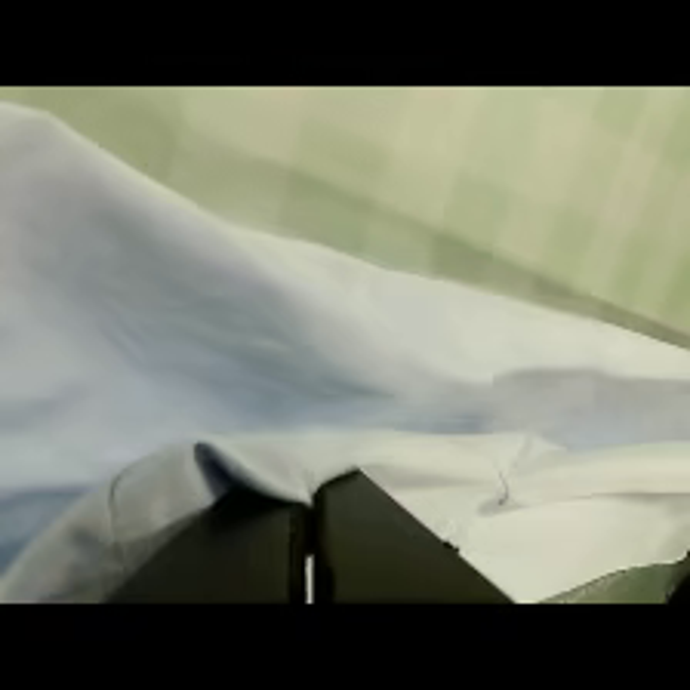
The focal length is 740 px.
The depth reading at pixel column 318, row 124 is 21.6 cm.
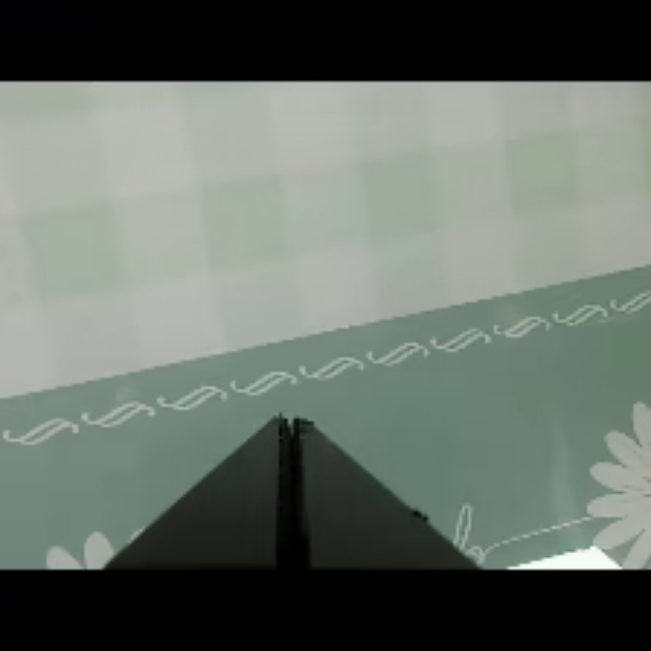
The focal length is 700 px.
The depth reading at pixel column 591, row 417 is 37.8 cm.
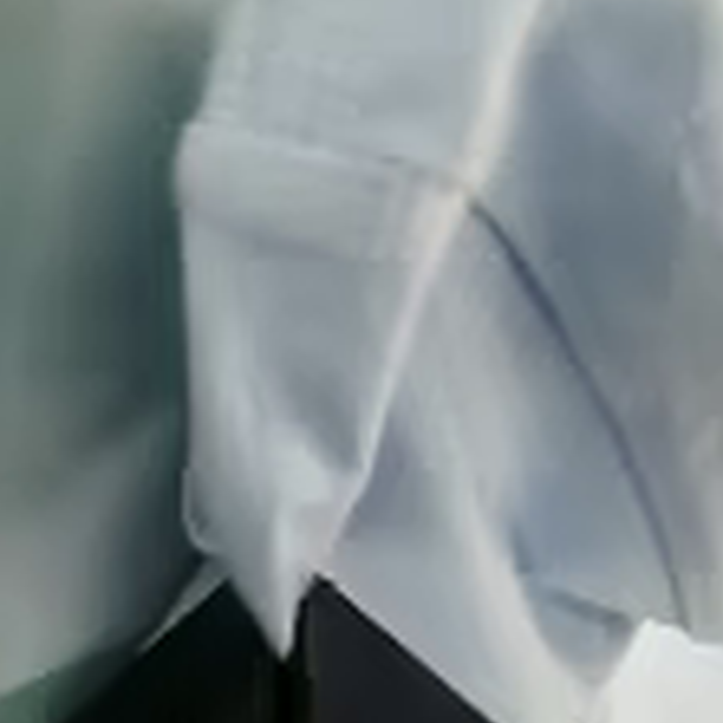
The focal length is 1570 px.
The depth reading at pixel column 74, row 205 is 16.3 cm.
